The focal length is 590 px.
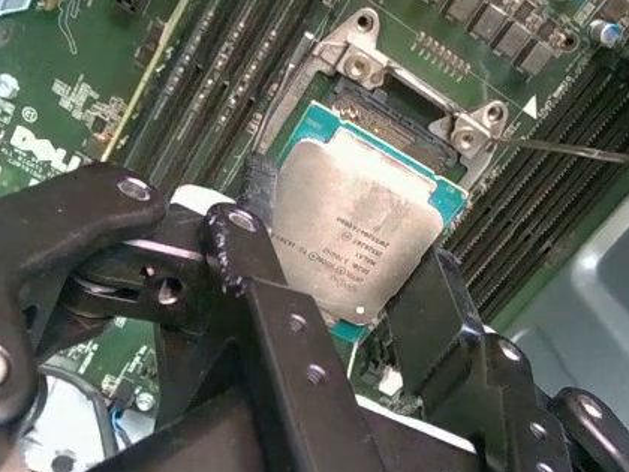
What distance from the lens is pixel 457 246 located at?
23.4 centimetres

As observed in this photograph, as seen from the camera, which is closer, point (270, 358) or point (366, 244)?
point (270, 358)

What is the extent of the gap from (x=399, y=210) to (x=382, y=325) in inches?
4.56

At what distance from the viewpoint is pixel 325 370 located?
79 mm

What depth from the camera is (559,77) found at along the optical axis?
0.210 meters

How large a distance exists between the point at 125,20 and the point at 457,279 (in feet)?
0.457

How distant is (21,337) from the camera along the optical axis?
0.064 metres

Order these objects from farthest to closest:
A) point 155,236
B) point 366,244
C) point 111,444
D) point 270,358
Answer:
point 111,444 > point 366,244 > point 155,236 > point 270,358

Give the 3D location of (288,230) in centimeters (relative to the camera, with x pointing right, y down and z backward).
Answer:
(-0.6, -0.1, -14.4)

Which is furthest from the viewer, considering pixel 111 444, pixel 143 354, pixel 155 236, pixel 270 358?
pixel 143 354

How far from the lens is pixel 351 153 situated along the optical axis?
138mm

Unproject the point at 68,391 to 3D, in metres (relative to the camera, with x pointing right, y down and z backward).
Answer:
(-0.117, 0.074, -0.275)

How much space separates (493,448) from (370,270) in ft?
0.218

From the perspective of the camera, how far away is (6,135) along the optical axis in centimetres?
21.3

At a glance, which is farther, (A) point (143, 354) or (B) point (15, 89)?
(A) point (143, 354)

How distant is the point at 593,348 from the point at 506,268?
0.046m

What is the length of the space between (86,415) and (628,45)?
10.79 inches

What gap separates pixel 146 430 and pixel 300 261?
0.615ft

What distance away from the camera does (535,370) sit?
0.225 m

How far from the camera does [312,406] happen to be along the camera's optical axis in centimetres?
7.1

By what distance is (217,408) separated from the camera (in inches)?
2.87

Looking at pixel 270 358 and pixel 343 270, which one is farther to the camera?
pixel 343 270

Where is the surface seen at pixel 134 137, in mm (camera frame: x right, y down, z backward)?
(-64, -35, -211)
